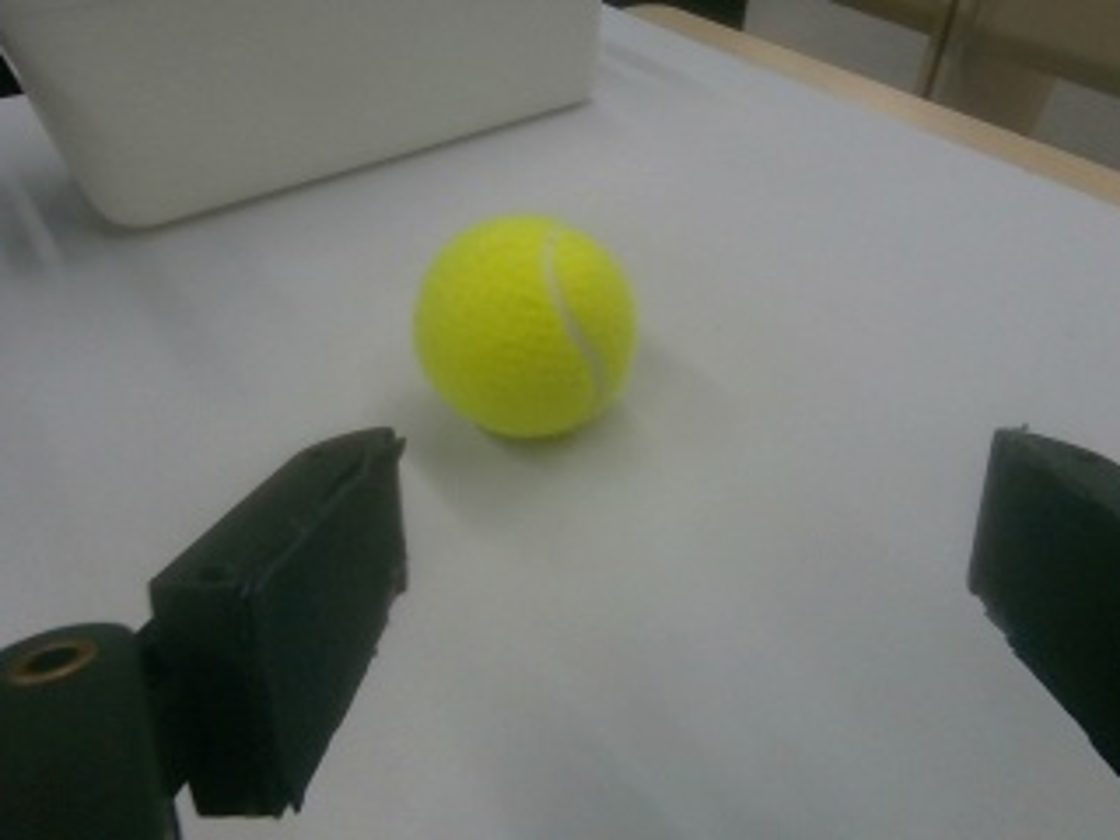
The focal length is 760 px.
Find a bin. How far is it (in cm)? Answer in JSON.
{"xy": [299, 89], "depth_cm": 32.9}
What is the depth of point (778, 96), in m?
0.459
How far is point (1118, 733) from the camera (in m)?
0.074
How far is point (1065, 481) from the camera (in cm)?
8.2
